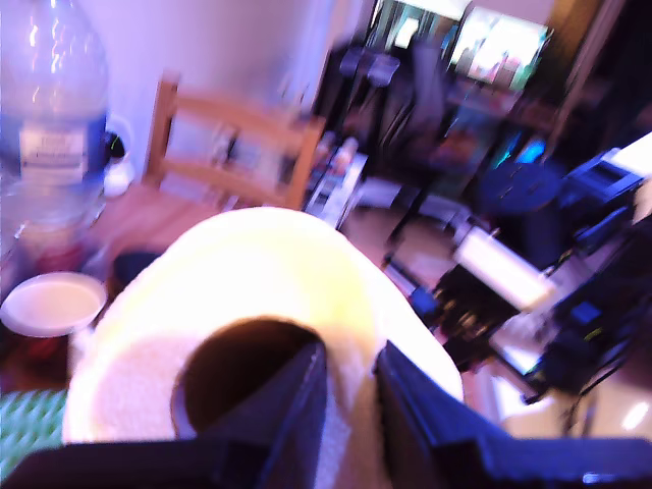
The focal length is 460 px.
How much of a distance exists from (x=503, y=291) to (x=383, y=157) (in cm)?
215.9

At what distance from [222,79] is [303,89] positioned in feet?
2.807

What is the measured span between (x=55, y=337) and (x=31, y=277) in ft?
0.355

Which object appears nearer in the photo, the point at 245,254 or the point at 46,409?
the point at 245,254

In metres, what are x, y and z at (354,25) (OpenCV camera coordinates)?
(0.113, -1.214, 2.507)

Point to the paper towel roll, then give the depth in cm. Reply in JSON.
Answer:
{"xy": [255, 305], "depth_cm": 12.4}

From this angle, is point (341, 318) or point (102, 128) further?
point (102, 128)

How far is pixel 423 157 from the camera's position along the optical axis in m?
2.417

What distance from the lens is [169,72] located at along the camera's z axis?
1.021 meters

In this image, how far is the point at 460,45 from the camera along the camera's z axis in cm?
295.1

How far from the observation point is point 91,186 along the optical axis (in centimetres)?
65.0

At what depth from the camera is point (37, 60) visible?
0.543 metres

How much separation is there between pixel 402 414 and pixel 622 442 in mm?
43

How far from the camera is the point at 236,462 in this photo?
0.202 feet

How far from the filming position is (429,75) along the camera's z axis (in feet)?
7.290

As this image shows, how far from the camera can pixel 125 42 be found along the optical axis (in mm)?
845

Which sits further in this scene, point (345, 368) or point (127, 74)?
point (127, 74)

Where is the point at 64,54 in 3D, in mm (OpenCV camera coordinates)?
(-326, -238, 561)
